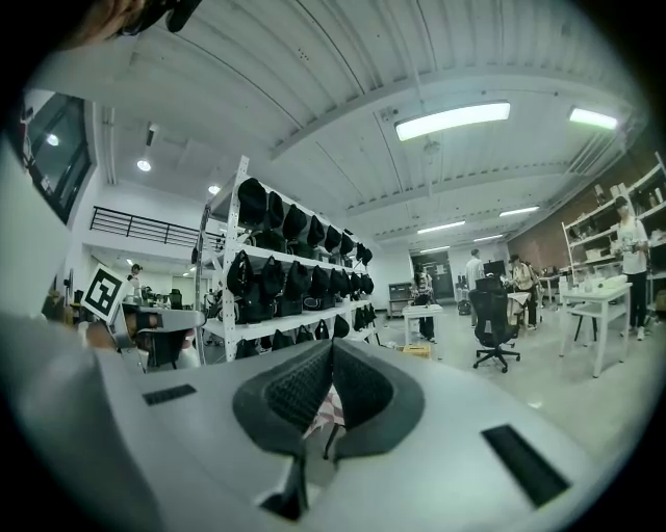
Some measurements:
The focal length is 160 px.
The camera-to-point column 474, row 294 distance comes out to 1.56 m.
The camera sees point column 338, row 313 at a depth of 1.39 m.
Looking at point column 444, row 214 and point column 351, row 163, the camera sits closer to point column 351, row 163.
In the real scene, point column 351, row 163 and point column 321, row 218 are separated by 1.20 m, point to point.
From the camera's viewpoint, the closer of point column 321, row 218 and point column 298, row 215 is point column 298, row 215.
